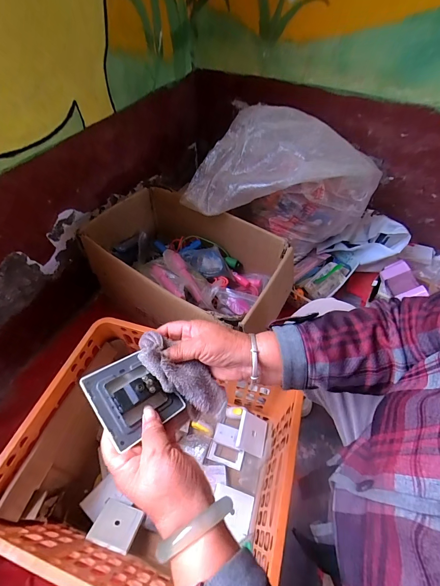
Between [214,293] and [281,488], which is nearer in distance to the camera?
[281,488]

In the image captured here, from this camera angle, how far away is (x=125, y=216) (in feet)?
3.04

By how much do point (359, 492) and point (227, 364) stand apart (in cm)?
16.9

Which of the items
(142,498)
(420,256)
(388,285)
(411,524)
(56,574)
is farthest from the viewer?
(420,256)

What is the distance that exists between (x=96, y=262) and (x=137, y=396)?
60.4cm

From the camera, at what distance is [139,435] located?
289 mm

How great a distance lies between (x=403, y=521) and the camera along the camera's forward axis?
0.21 m

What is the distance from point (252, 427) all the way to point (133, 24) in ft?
4.06

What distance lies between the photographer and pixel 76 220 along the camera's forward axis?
86.7 cm

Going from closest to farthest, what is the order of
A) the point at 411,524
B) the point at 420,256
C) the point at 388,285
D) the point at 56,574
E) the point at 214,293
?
the point at 411,524 < the point at 56,574 < the point at 214,293 < the point at 388,285 < the point at 420,256

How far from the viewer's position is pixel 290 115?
2.646 feet

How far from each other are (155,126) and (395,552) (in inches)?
50.52

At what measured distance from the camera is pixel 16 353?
0.85 m

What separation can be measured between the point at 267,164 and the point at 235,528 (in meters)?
0.88

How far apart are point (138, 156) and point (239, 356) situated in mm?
988

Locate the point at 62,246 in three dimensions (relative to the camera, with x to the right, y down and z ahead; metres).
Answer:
(-0.476, -0.139, 0.858)

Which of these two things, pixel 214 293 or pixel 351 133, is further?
pixel 351 133

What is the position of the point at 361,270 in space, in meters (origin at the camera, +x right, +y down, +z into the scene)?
(0.555, -0.089, 1.115)

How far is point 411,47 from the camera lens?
70.8 cm

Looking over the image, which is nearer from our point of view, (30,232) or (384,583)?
(384,583)

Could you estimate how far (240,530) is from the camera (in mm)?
597

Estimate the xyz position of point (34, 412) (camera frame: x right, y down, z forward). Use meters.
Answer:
(-0.341, 0.219, 0.522)

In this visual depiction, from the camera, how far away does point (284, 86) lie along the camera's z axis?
1.03 meters
